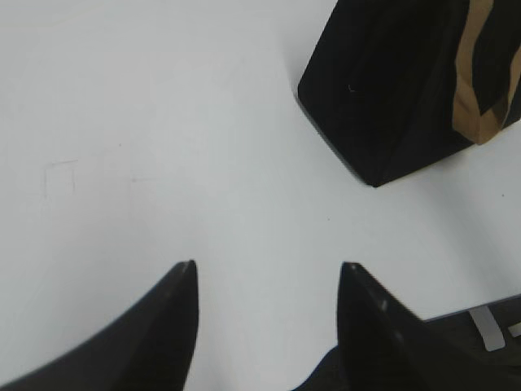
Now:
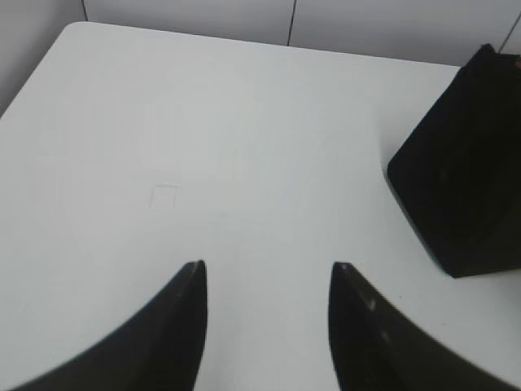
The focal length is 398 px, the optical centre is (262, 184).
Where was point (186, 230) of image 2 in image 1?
[96, 207]
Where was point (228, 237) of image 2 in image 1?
[145, 203]
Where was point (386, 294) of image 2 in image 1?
[316, 220]
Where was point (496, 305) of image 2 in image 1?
[418, 204]
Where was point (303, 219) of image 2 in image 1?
[222, 165]
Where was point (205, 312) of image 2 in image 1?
on the gripper
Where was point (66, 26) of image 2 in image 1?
out of view
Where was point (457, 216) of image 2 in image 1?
[369, 128]
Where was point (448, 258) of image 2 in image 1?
[369, 170]
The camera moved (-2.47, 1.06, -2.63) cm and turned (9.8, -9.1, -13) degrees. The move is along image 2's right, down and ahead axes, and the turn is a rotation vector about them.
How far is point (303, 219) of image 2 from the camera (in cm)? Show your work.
Same point in image 1: (222, 165)
Lens distortion: small
Corrected for the turn = (222, 165) rotated by (-9.8, 9.1, 13) degrees = (283, 231)
Shift in x = 283 - 303 = -20 px
Pixels from centre = 283 - 262 = 21 px
Depth = (focal length * move right - pixels from centre * move ahead) / shift = (398 * (-2.47) - 21 * (-2.63)) / (-20) = (-983.06 - (-55.23)) / (-20) = -927.83 / (-20) = 46.4 cm
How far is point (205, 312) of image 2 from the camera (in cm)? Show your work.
Same point in image 1: it moves with the camera, so can't triangulate
Depth: about 11.5 cm
